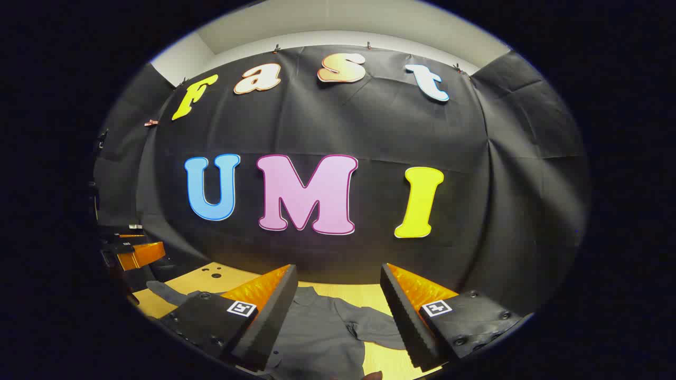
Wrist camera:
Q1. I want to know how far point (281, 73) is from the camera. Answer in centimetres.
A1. 55.2 centimetres

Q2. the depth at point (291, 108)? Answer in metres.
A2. 0.572 metres

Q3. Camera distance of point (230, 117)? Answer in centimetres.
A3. 54.4 centimetres

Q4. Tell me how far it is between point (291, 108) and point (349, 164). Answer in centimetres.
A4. 34.7 centimetres

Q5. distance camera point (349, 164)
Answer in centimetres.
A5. 59.1 centimetres

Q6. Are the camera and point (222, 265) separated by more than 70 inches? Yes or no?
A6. No

